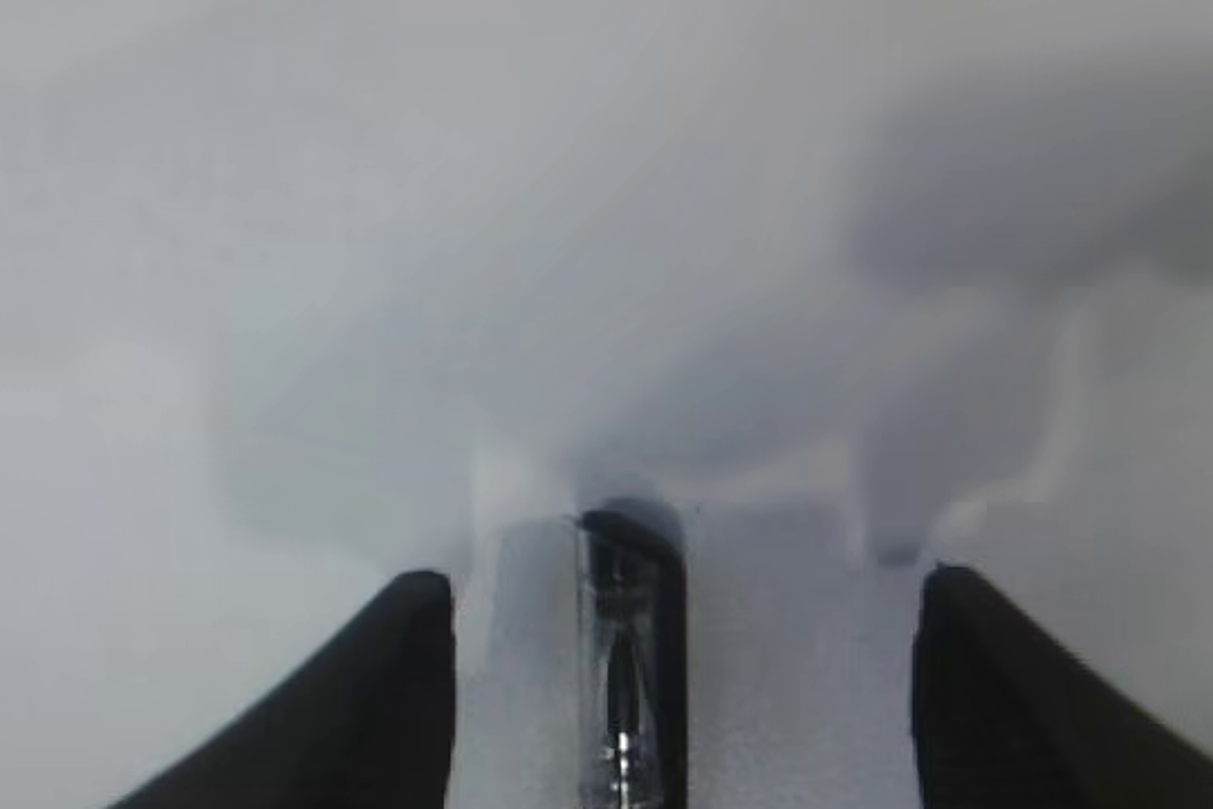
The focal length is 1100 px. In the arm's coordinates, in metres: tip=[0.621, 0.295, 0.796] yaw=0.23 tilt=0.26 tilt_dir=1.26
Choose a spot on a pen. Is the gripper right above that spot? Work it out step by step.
Pen: at (631, 568)
Where the gripper would land: (665, 597)
Gap right in the picture ≈ -0.005 m
Gap up in the picture ≈ 0.004 m
Picture right, in the arm's axes = (cos(yaw), sin(yaw)) = (cos(0.23), sin(0.23)) = (0.974, 0.228)
Picture up, in the arm's axes = (-sin(yaw), cos(yaw)) = (-0.228, 0.974)
Move = gap right · picture right + gap up · picture up = -0.005 · (0.974, 0.228) + 0.004 · (-0.228, 0.974) = (-0.006, 0.003) m
Target = tip + move = (0.621, 0.295) + (-0.006, 0.003) = (0.615, 0.298) m
Distance to move = √((-0.006)² + 0.003²) = 0.007 m
Lined up (within 0.02 m)? 0.007 < 0.02, so yes
